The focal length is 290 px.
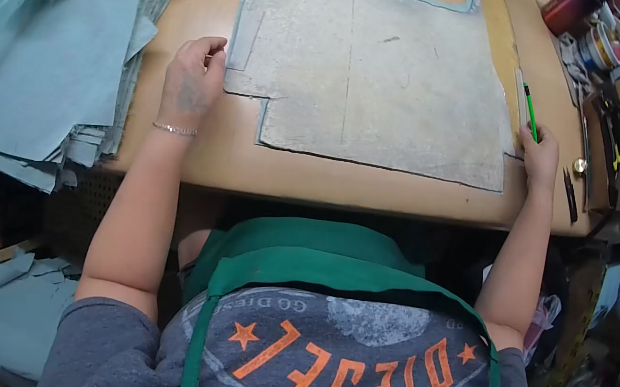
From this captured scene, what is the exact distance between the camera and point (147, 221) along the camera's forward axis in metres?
0.233

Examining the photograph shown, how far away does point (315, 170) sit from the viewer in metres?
0.336

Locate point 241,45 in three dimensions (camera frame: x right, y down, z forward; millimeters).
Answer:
(-81, -191, 331)

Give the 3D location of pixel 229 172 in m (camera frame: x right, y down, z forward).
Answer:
(-0.093, -0.024, 0.326)

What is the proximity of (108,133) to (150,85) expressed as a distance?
8.5 centimetres

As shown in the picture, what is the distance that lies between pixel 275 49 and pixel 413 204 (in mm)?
261

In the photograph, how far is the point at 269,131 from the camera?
333 mm

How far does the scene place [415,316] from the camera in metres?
0.189

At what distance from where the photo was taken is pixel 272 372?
15.1 cm

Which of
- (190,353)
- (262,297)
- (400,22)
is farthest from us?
(400,22)

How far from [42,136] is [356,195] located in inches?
16.65

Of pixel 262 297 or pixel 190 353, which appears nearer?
pixel 190 353

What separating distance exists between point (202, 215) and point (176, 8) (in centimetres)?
32.9

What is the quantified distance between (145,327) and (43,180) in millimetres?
282

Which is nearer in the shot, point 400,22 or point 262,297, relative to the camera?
point 262,297

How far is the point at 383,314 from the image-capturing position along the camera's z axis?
0.603 feet

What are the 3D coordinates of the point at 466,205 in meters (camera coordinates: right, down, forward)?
(0.213, 0.019, 0.351)

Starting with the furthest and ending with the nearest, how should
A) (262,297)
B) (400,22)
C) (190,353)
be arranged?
(400,22)
(262,297)
(190,353)

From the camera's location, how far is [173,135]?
25.0 cm

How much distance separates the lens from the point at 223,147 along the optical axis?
12.94 inches

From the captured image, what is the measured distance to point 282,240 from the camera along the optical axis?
1.104 ft

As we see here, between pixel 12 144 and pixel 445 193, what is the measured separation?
62.4 centimetres
